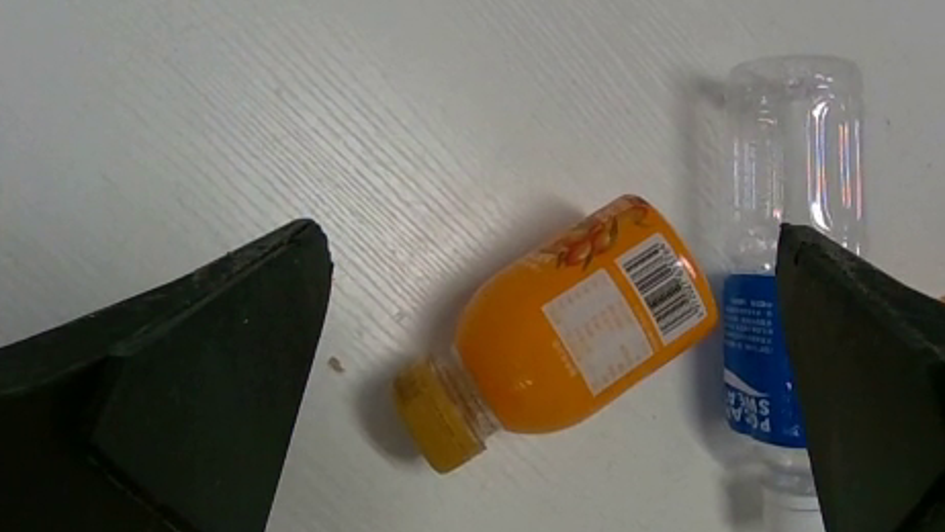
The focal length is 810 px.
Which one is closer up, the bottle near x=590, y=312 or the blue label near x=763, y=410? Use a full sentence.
Of the two, the bottle near x=590, y=312 and the blue label near x=763, y=410, the one nearest the camera is the bottle.

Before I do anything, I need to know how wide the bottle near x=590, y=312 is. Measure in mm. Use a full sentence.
Edge to edge, the bottle near x=590, y=312 spans 59 millimeters.

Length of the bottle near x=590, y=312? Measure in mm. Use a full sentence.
Along its longest axis, the bottle near x=590, y=312 measures 115 millimeters.

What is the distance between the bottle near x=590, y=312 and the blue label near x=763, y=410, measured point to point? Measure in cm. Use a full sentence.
A straight line from the bottle near x=590, y=312 to the blue label near x=763, y=410 would be 10.4 centimeters long.

